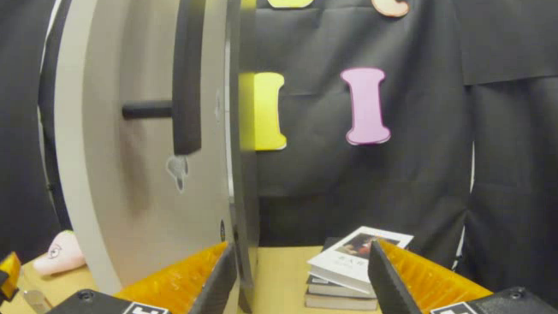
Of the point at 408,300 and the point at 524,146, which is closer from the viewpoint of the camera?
the point at 408,300

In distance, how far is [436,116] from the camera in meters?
0.831

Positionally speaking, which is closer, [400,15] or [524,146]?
[524,146]

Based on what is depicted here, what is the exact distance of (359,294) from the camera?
0.516 m

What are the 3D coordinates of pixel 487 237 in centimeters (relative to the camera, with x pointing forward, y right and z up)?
(75.6, 75.9, -35.8)

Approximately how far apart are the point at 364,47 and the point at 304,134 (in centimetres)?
40.6

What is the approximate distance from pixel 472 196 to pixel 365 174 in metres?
0.455

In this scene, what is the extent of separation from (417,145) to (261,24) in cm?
71.7

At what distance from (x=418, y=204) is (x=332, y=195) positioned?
328 mm

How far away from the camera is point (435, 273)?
0.096m

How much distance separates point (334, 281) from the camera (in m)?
0.548

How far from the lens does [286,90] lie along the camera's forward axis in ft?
2.876

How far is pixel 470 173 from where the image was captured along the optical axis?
84.4 cm

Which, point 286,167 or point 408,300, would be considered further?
point 286,167

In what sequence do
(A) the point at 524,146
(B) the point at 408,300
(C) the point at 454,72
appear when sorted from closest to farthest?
(B) the point at 408,300 < (A) the point at 524,146 < (C) the point at 454,72

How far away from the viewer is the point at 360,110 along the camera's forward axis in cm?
85.3

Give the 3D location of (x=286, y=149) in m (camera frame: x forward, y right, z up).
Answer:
(0.888, 0.024, 0.028)

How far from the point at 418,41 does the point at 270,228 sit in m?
0.930

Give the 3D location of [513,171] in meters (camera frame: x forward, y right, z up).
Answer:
(0.644, 0.757, -0.070)

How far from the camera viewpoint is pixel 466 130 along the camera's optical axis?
81.8 cm

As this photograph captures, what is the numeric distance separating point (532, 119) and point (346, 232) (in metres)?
0.775

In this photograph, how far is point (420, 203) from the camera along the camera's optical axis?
89.3 centimetres

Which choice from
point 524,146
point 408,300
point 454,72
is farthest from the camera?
point 454,72
